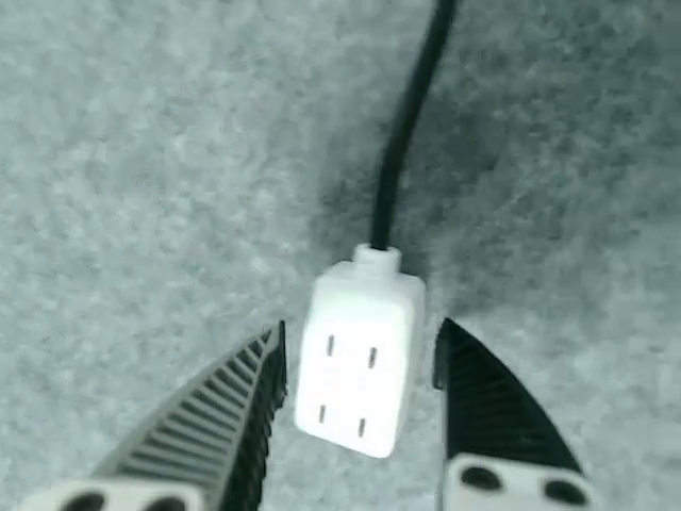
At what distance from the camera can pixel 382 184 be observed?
134 millimetres

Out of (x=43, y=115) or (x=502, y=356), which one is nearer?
(x=502, y=356)

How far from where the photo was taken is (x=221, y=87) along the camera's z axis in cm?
14.7

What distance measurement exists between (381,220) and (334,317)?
1.18 inches

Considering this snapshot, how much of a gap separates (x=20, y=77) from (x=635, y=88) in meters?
0.198

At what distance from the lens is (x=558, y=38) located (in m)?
0.111

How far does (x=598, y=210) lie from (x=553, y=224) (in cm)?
1.0

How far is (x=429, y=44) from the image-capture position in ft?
0.405

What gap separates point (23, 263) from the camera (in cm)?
20.0

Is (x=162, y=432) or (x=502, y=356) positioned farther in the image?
(x=502, y=356)

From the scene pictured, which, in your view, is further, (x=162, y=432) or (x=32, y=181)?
(x=32, y=181)

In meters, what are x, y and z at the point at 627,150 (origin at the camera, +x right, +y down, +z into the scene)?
(0.068, -0.025, 0.113)

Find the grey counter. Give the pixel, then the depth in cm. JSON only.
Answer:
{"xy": [129, 139], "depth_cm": 16.4}

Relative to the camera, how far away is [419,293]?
13.3 centimetres

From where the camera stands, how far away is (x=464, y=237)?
13.1cm

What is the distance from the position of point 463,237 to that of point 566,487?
70 millimetres

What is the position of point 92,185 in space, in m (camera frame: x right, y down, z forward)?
(-0.089, -0.026, 0.175)

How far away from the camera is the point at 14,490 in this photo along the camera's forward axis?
0.248 m
